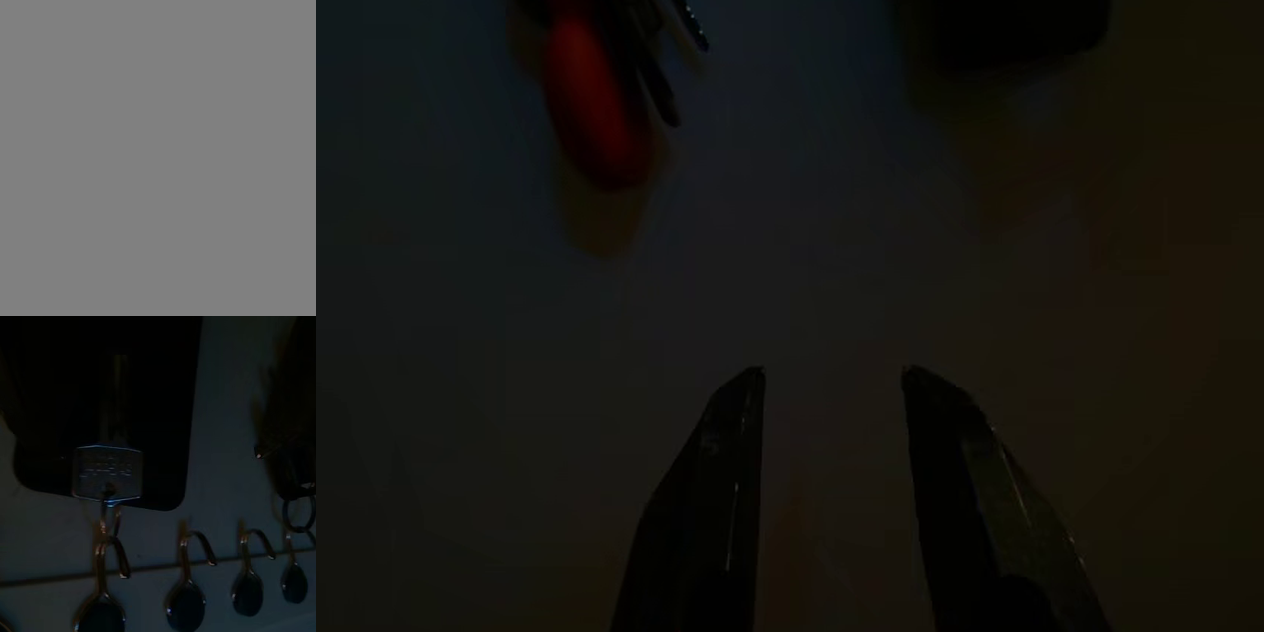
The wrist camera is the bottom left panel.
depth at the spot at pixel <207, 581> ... 15.5 cm
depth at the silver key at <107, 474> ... 11.4 cm
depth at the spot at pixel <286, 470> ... 18.5 cm
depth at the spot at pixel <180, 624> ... 14.0 cm
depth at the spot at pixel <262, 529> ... 18.5 cm
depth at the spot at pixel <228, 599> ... 16.4 cm
